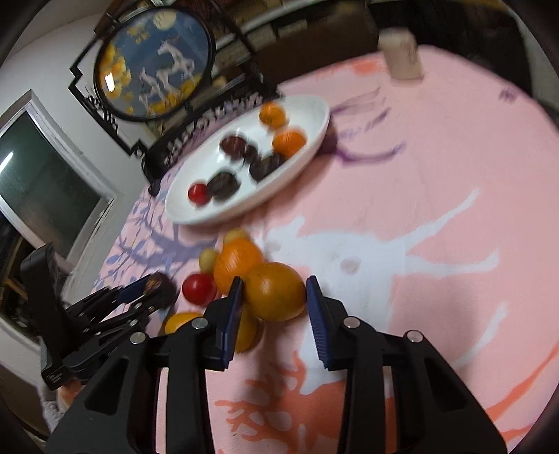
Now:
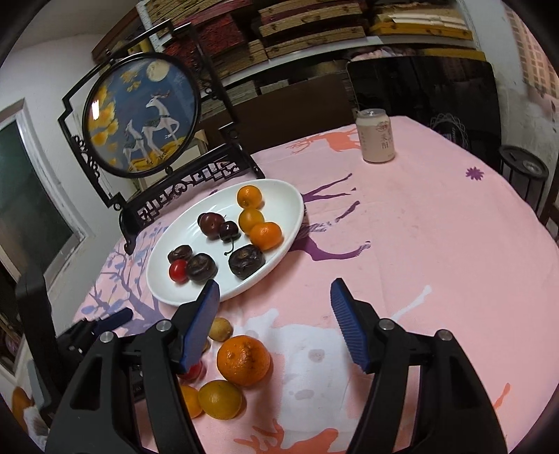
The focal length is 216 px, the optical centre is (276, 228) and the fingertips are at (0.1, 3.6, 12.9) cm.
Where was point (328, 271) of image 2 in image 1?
[361, 172]
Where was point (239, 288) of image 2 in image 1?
[258, 194]
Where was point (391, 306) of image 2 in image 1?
[436, 208]
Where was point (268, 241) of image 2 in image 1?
[290, 146]
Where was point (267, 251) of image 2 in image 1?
[292, 159]
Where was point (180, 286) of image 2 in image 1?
[201, 208]
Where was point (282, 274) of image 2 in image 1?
[310, 180]
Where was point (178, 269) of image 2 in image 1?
[197, 190]
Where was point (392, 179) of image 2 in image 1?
[423, 92]
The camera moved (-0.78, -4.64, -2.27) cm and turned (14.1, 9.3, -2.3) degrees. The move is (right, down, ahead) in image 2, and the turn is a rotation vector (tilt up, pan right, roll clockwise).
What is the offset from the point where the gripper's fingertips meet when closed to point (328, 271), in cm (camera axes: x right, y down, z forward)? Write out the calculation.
In image 1: (361, 172)
Lens distortion: too large to triangulate
Estimated depth ≈ 21.8 cm
Right of the camera ≈ 5.4 cm
Down from the camera ≈ 4.5 cm
From the fingertips = (right, down, depth) - fingertips = (5.4, 4.5, 21.8) - (0.1, 3.6, 12.9) = (5.3, 0.9, 8.9) cm
Is that point where the fingertips would close? no
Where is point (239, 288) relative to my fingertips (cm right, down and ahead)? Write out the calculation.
In image 1: (258, 194)
Lens distortion: too large to triangulate
Estimated depth ≈ 20.1 cm
Right of the camera ≈ -3.7 cm
Down from the camera ≈ 5.9 cm
From the fingertips = (right, down, depth) - fingertips = (-3.7, 5.9, 20.1) - (0.1, 3.6, 12.9) = (-3.8, 2.3, 7.2) cm
Is that point where the fingertips would close? no
